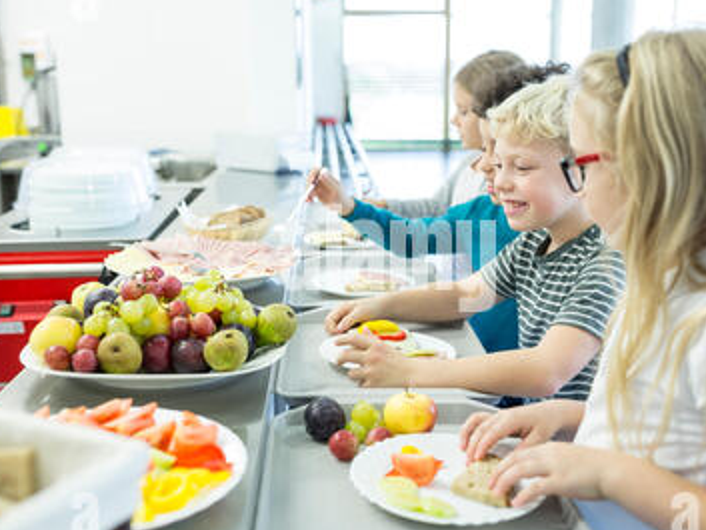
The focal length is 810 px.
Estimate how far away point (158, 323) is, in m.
1.43
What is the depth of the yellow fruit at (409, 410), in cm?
135.5
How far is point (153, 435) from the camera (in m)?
1.15
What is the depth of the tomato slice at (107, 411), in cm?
121.4
